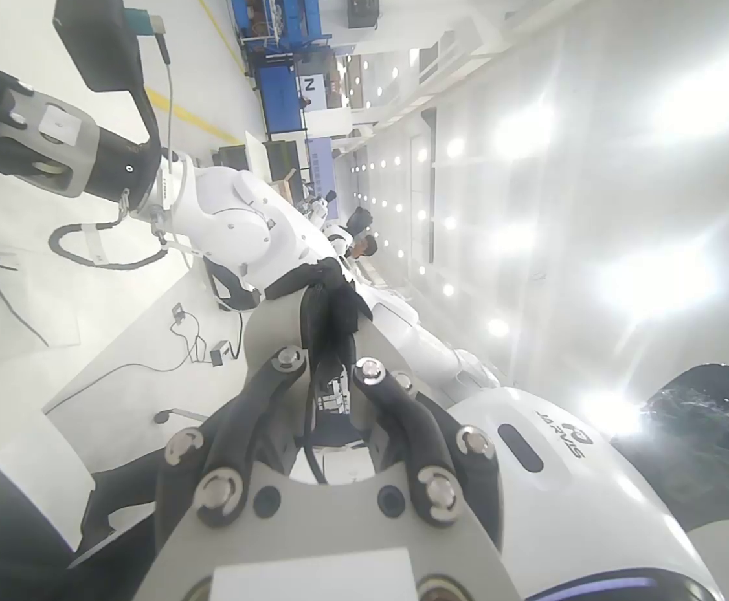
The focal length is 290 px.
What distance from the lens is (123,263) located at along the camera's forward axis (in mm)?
400

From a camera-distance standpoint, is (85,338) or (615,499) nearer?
(85,338)

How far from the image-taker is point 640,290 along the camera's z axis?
3.685m

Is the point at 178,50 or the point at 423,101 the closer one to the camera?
the point at 178,50

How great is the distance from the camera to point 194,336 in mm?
1933

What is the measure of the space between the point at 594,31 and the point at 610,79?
0.686m

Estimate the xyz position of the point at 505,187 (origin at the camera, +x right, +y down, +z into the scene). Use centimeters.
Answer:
(226.8, -185.4, 495.8)

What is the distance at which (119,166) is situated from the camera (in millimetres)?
214

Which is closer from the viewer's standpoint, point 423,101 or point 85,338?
point 85,338

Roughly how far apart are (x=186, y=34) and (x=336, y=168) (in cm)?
448.8

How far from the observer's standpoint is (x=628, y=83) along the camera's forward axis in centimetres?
358.9

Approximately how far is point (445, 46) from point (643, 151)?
3815mm

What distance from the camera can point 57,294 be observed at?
0.288 meters

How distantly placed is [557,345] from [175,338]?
16.197 feet

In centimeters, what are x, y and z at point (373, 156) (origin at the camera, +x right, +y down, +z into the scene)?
(16.1, -352.4, 704.8)

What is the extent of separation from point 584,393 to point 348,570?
5.375 m

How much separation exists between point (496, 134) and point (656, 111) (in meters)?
2.002

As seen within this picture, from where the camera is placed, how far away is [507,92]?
4.785 metres

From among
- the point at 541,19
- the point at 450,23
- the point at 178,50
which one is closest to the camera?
the point at 178,50

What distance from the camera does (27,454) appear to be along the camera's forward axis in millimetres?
497

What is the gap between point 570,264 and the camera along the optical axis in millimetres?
4283

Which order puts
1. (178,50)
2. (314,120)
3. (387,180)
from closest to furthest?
1. (178,50)
2. (314,120)
3. (387,180)

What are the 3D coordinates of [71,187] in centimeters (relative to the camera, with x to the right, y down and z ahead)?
(-22.5, -8.7, 19.8)
